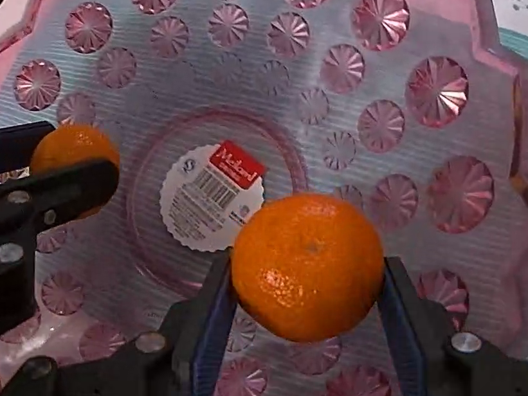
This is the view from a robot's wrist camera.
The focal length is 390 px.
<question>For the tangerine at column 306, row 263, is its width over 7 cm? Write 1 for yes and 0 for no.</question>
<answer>0</answer>
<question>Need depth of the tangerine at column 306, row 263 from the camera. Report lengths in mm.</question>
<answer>102 mm.</answer>
